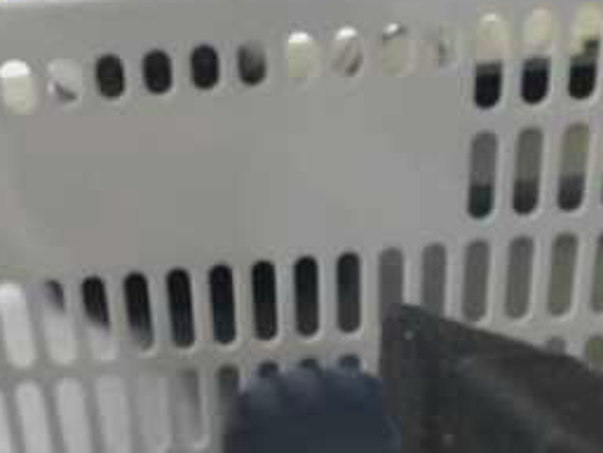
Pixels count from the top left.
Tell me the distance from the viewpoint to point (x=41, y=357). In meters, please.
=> Along the camera's viewing axis, point (x=41, y=357) is 0.534 m out.
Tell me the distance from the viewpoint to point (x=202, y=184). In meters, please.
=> Along the camera's viewing axis, point (x=202, y=184) is 0.518 m out.
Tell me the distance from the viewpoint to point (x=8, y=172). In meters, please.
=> Along the camera's viewing axis, point (x=8, y=172) is 0.508 m out.
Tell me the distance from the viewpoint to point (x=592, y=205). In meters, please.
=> Along the camera's viewing axis, point (x=592, y=205) is 0.535 m out.
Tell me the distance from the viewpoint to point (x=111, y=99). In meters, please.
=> Along the camera's viewing axis, point (x=111, y=99) is 0.500 m out.
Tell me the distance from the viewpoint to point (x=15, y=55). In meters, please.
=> Along the camera's viewing axis, point (x=15, y=55) is 0.483 m out.
